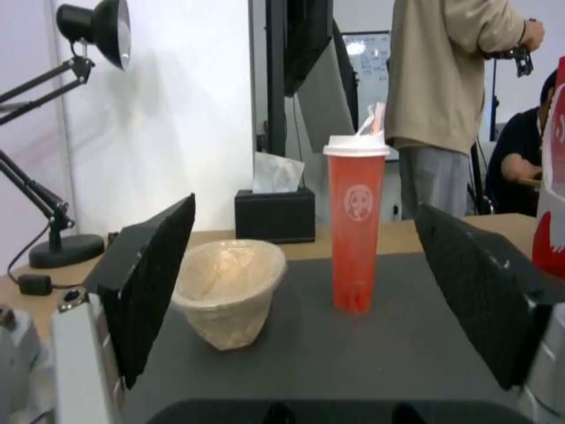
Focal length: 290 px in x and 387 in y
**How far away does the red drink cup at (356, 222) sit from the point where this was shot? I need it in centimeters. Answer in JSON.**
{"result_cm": 38.1}

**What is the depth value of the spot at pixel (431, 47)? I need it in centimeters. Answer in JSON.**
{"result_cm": 112.2}

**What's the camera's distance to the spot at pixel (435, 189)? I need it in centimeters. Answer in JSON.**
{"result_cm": 118.1}

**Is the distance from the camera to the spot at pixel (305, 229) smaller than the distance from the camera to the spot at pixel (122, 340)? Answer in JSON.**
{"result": false}

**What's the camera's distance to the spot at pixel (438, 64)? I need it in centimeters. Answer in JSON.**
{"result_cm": 111.2}

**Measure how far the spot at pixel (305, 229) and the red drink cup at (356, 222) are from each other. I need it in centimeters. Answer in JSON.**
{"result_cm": 33.8}

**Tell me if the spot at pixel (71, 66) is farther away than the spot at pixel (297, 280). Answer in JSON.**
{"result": true}

